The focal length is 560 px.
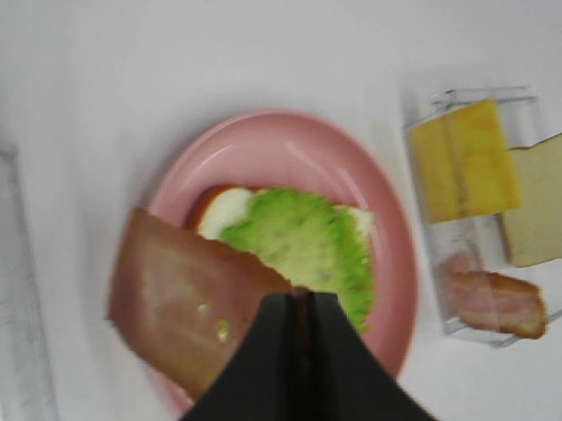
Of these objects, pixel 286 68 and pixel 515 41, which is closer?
pixel 286 68

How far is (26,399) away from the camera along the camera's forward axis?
0.281 meters

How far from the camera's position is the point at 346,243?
370 mm

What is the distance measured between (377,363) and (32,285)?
24.3 centimetres

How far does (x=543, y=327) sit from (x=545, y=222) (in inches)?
5.23

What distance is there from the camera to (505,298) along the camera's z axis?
40.7cm

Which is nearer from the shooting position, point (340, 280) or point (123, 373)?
point (123, 373)

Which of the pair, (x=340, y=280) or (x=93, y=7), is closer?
(x=93, y=7)

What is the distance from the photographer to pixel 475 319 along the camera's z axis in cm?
43.3

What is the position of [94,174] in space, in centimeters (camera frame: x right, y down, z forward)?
(-10.3, -2.0, 31.5)

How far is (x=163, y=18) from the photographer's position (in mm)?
350

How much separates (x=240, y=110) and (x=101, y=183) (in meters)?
0.107

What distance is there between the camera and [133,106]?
0.332 m

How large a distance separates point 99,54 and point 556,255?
1.301 feet

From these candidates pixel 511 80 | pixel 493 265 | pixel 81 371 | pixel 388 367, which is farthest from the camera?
pixel 511 80

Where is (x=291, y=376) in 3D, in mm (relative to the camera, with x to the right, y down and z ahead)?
(2, 27, 94)

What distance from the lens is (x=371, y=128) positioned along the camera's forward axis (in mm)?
444

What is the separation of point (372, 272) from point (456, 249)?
78 millimetres

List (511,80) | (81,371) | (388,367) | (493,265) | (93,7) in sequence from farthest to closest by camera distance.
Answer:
(511,80), (493,265), (388,367), (93,7), (81,371)

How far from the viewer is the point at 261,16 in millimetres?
395

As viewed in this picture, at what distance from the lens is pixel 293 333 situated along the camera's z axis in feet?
0.333

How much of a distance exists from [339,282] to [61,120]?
19.1 centimetres

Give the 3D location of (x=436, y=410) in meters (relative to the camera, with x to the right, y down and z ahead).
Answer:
(0.121, 0.155, 0.446)
